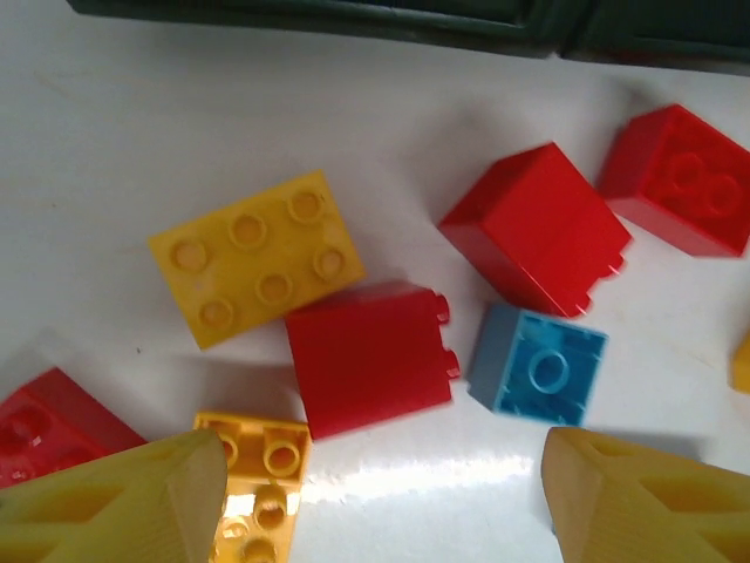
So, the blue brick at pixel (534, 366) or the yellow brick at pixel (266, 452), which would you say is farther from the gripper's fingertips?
the blue brick
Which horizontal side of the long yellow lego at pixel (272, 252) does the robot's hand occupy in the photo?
right
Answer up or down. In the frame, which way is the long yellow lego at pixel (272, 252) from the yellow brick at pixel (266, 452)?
up
